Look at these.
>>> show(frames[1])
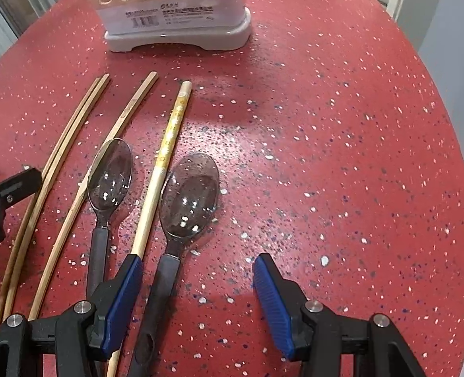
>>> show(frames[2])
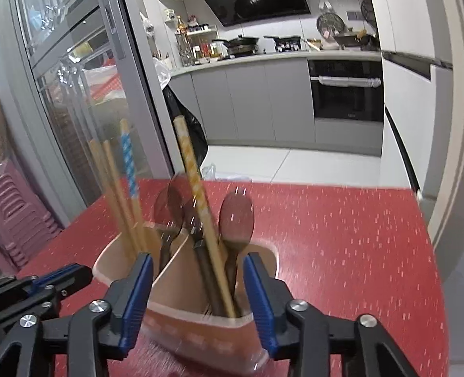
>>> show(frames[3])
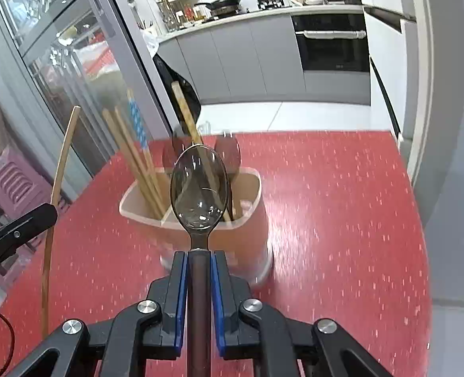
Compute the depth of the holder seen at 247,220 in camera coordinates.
Roughly 20.4 centimetres

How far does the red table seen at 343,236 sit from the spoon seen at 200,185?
Roughly 25.5 centimetres

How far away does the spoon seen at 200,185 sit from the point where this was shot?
Roughly 13.4 centimetres

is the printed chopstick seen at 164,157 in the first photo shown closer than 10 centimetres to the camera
No

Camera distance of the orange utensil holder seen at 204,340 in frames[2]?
Roughly 16.4 centimetres

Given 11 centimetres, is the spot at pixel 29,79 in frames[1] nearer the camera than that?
No

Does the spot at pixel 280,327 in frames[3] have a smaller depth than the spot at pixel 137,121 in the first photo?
Yes

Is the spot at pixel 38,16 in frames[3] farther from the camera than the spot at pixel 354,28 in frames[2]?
No

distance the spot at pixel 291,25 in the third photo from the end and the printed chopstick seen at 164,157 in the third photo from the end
Roughly 21.4 centimetres

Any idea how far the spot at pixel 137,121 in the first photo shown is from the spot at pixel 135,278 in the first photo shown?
Roughly 12.0 centimetres

